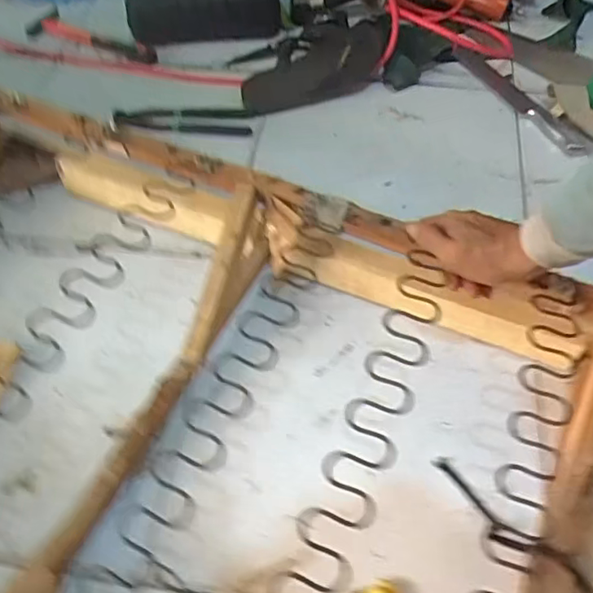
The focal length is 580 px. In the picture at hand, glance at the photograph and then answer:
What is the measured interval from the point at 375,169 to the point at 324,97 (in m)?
0.181

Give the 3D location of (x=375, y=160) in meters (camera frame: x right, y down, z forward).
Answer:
(0.117, -0.202, 0.870)

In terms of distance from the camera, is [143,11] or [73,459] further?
[143,11]

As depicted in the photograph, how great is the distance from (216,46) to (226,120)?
0.254 meters

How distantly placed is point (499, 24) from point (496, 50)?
11.8 centimetres

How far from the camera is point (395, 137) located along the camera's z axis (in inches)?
35.34

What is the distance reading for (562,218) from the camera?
0.485m

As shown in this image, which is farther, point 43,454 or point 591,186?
point 43,454

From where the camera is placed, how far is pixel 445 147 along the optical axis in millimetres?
875

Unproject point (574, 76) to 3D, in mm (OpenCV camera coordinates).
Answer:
(469, -372, 984)

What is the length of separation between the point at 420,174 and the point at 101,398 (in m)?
0.534

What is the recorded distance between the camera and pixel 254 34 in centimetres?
104.7

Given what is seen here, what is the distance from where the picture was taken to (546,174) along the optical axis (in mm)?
840

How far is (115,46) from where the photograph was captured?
41.03 inches

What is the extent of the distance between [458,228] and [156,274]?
0.398 metres

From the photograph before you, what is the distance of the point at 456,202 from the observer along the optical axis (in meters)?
0.852

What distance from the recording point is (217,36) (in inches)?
42.36

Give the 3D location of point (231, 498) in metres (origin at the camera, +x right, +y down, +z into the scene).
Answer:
(-0.068, 0.212, 0.610)

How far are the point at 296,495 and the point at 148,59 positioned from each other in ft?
2.647

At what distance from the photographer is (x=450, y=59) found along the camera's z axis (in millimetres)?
974

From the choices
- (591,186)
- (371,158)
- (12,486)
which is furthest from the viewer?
(371,158)

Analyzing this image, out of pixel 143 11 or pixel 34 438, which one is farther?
pixel 143 11

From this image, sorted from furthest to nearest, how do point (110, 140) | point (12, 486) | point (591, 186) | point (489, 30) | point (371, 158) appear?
point (489, 30) → point (371, 158) → point (110, 140) → point (12, 486) → point (591, 186)
